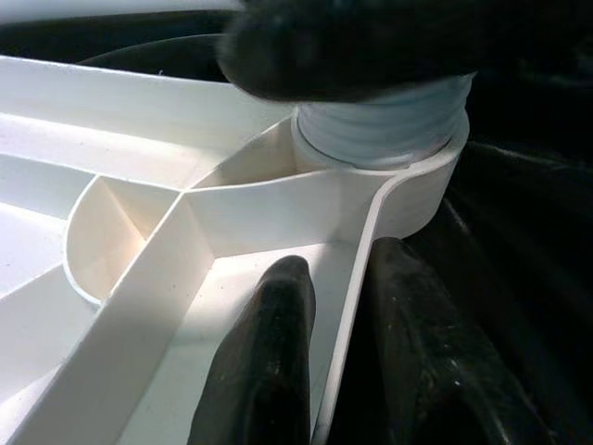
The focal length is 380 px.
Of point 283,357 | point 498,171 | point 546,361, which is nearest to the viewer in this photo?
point 283,357

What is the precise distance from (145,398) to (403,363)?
3.22 inches

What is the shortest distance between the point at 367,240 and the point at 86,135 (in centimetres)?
17.7

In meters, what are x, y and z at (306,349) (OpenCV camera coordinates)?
(0.002, 0.023, 0.068)

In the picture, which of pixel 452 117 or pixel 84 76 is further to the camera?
pixel 84 76

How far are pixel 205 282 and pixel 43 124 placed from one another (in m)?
0.148

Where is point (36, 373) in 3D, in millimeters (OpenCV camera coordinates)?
(-80, 46, 116)

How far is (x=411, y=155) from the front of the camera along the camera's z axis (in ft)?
0.331

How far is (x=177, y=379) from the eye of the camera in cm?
11.1

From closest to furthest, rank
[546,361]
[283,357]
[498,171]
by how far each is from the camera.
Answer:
[283,357]
[546,361]
[498,171]

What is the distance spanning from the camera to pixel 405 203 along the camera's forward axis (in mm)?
110

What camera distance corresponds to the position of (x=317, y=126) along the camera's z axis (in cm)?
10.5

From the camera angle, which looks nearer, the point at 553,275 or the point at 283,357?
the point at 283,357

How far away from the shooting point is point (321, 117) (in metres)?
0.100

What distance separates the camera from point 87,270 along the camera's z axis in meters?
0.116

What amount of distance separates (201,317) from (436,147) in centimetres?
8.9

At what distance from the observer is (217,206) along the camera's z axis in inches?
4.70

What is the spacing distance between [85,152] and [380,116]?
0.162m

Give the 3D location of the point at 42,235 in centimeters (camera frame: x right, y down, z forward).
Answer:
(-11.0, 0.5, 16.2)

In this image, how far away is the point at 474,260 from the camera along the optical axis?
112 millimetres

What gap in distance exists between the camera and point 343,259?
0.125 meters

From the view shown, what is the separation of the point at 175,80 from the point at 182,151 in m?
0.050

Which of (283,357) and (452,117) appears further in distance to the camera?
(452,117)
